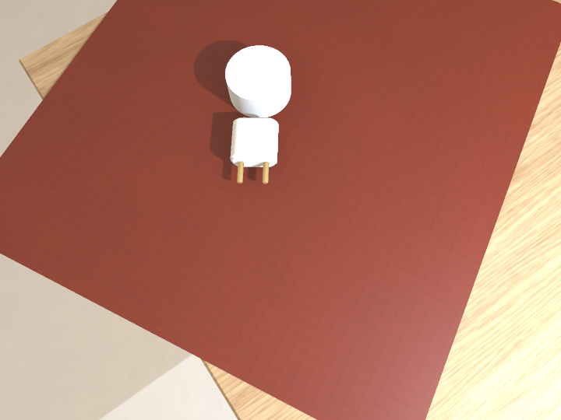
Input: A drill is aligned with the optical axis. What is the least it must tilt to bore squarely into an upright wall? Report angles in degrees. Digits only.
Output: 70
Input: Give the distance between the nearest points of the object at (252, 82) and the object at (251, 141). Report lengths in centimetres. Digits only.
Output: 1
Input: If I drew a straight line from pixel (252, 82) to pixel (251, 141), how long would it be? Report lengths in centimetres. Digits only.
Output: 5
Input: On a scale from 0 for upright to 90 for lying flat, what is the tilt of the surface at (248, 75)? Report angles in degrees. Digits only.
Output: 90
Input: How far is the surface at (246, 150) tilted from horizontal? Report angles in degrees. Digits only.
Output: 2
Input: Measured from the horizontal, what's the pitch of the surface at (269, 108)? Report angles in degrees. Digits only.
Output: 90
